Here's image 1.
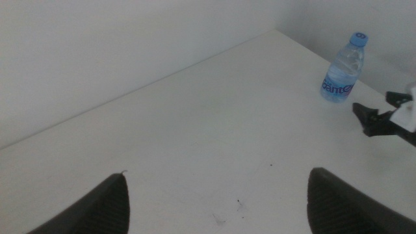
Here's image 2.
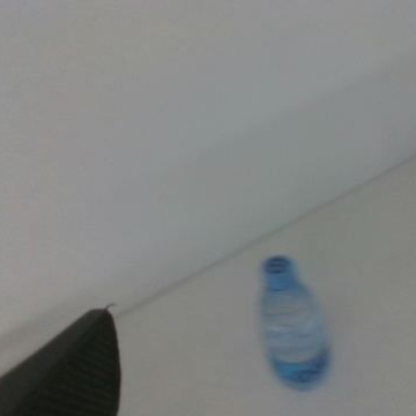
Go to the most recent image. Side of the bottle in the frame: right.
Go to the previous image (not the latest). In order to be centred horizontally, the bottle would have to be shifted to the left.
